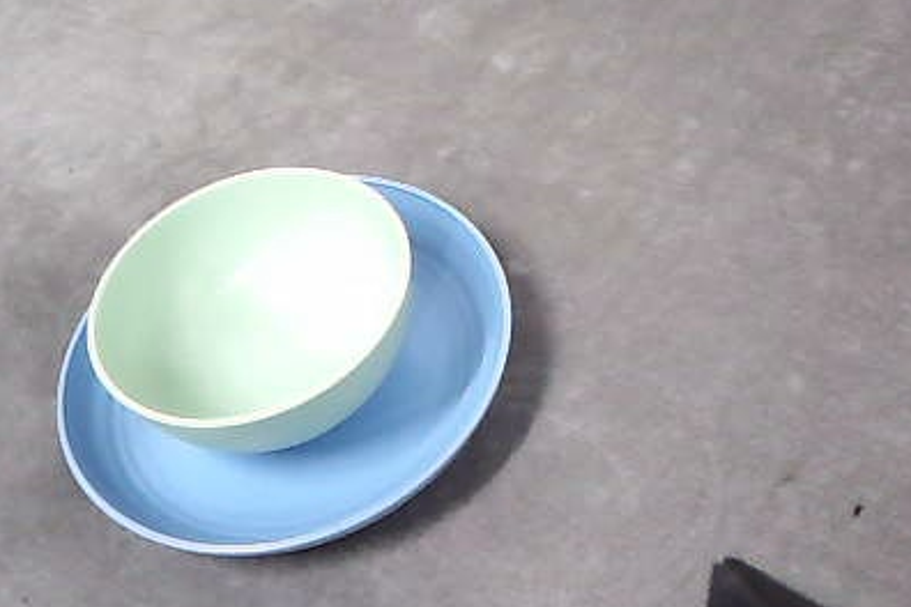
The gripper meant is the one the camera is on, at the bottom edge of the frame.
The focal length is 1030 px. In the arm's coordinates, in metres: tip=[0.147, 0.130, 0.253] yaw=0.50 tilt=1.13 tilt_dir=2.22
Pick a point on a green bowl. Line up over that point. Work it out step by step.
Green bowl: pixel (249, 302)
Going straight down, the gripper lands: below the picture
Error right in the picture ≈ -0.101 m
Error up in the picture ≈ 0.273 m
Picture right, in the arm's axes = (cos(yaw), sin(yaw)) = (cos(0.50), sin(0.50)) = (0.878, 0.479)
Picture up, in the arm's axes = (-sin(yaw), cos(yaw)) = (-0.479, 0.878)
Move = error right · picture right + error up · picture up = -0.101 · (0.878, 0.479) + 0.273 · (-0.479, 0.878) = (-0.219, 0.191) m
New position = tip + move = (0.147, 0.130) + (-0.219, 0.191) = (-0.072, 0.321) m
Distance to move = √((-0.219)² + 0.191²) = 0.291 m
Lined up before moving (within 0.02 m)? 0.291 ≥ 0.02, so no
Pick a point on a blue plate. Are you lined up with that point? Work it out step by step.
Blue plate: pixel (458, 336)
Going straight down, the gripper lands: below the picture
Error right in the picture ≈ -0.009 m
Error up in the picture ≈ 0.238 m
Picture right, in the arm's axes = (cos(yaw), sin(yaw)) = (cos(0.50), sin(0.50)) = (0.878, 0.479)
Picture up, in the arm's axes = (-sin(yaw), cos(yaw)) = (-0.479, 0.878)
Move = error right · picture right + error up · picture up = -0.009 · (0.878, 0.479) + 0.238 · (-0.479, 0.878) = (-0.122, 0.205) m
New position = tip + move = (0.147, 0.130) + (-0.122, 0.205) = (0.025, 0.335) m
Distance to move = √((-0.122)² + 0.205²) = 0.239 m
Lined up (within 0.02 m)? 0.239 ≥ 0.02, so no
